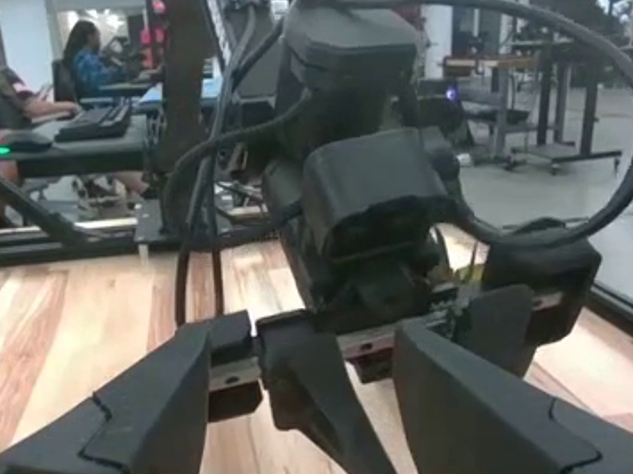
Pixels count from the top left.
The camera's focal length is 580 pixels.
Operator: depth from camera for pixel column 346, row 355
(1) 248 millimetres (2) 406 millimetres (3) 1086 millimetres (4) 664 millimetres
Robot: (1)
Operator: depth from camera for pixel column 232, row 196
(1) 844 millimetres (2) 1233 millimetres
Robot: (1)
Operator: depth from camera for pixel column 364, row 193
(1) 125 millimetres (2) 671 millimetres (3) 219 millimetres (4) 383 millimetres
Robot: (3)
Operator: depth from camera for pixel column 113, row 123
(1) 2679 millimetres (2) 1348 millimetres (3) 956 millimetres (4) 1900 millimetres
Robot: (2)
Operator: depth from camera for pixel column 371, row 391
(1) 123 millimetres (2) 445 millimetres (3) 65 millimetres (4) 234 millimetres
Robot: (2)
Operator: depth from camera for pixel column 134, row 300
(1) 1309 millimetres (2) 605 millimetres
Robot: (2)
